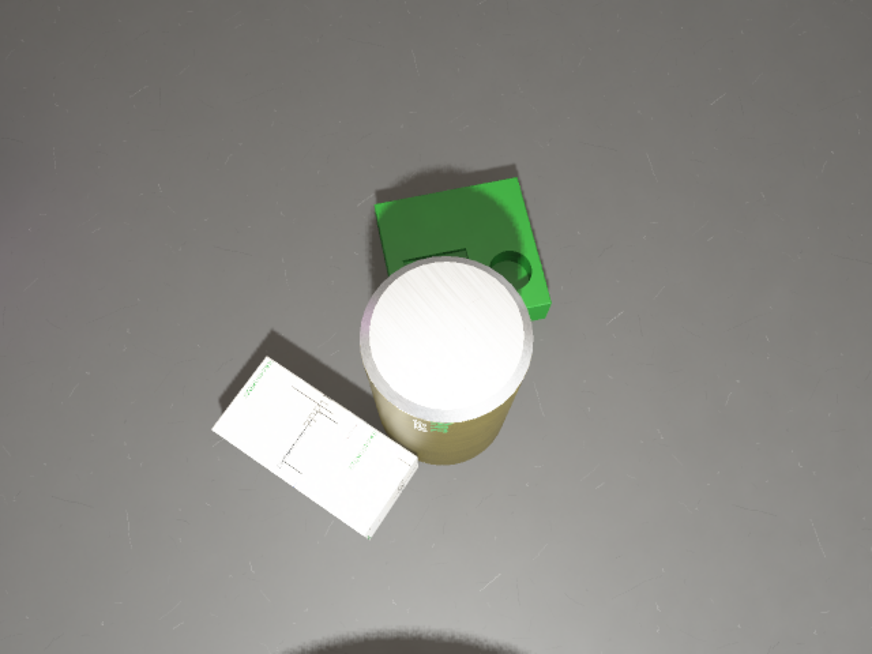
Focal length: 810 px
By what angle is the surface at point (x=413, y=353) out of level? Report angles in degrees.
0
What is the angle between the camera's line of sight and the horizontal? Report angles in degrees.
72
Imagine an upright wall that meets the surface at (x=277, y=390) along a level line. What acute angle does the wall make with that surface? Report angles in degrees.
90
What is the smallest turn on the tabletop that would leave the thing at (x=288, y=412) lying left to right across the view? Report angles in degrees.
34
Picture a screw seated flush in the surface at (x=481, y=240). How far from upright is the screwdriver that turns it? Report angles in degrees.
0
